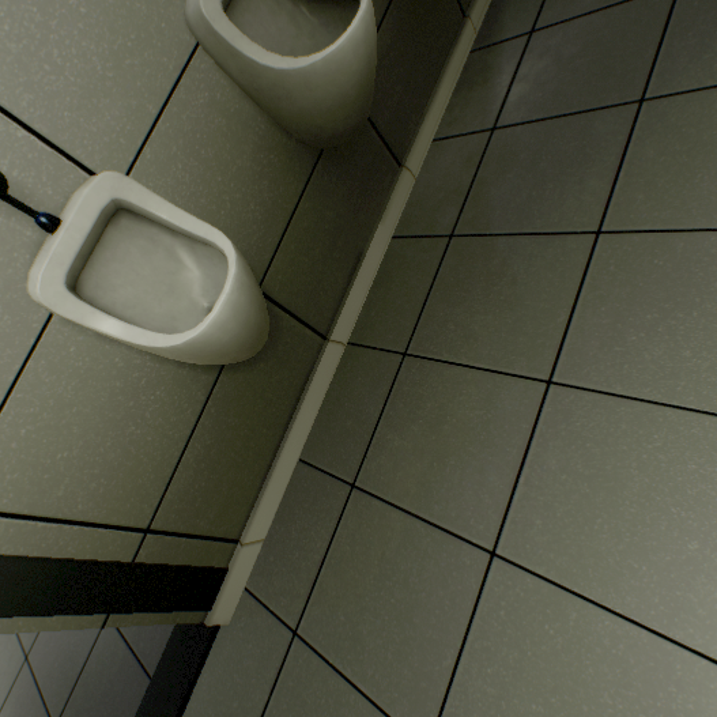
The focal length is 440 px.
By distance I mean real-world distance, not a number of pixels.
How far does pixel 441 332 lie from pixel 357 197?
0.63 m

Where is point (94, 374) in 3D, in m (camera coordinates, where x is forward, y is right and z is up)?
(1.08, -0.68, -0.04)

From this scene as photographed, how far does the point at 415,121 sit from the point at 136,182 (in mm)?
1325

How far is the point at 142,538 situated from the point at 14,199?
95 centimetres

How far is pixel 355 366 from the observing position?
1.70 meters

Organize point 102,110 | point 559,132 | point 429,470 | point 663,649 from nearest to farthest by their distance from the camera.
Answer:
1. point 663,649
2. point 102,110
3. point 429,470
4. point 559,132

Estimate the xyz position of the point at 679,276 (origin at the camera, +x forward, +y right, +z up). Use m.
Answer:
(1.21, 0.85, 0.22)

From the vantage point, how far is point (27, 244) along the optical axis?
94 centimetres

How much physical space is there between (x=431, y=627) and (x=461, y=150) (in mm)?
1747

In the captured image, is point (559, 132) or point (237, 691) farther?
point (559, 132)

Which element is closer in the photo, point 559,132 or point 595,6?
point 559,132

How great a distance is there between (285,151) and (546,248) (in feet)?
2.97

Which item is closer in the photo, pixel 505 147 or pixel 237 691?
pixel 237 691

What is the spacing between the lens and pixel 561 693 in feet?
3.24

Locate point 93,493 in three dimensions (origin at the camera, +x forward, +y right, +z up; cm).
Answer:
(113, -71, -36)

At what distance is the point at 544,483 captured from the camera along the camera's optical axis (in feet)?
3.86

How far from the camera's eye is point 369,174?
5.70 feet

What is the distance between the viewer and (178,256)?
1.14 meters

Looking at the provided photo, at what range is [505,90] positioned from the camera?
6.08 ft

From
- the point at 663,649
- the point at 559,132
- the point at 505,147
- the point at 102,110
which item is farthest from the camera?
the point at 505,147

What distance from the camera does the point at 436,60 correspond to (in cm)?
194

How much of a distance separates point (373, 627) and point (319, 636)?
0.66 ft

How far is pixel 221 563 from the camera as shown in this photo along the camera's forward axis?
58.8 inches
